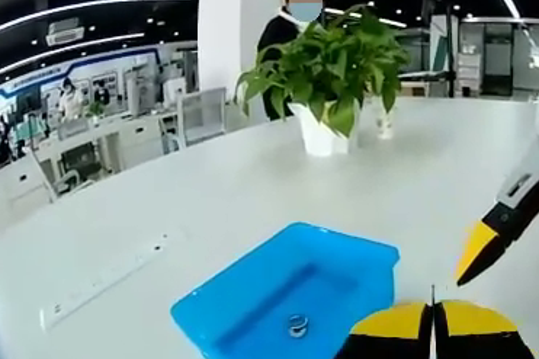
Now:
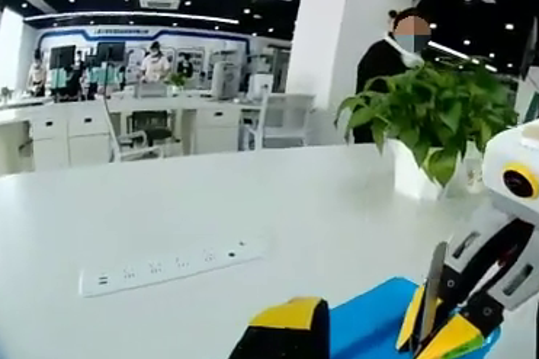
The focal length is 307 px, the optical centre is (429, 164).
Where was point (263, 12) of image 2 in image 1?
[166, 17]
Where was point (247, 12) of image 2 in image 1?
[151, 21]
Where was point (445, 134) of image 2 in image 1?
[338, 85]
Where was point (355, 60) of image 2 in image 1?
[255, 41]
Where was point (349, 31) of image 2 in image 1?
[249, 16]
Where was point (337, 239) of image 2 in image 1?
[251, 208]
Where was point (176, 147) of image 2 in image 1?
[109, 178]
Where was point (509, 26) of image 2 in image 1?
out of view
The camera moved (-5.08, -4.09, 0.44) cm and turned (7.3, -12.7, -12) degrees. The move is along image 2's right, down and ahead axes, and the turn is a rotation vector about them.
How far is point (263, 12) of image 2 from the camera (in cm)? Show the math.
Match in image 1: (166, 17)
Lens distortion: too large to triangulate
Estimated depth ≈ 466.1 cm
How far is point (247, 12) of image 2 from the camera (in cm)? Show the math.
Match in image 1: (151, 21)
Lens distortion: too large to triangulate
Estimated depth ≈ 460.7 cm
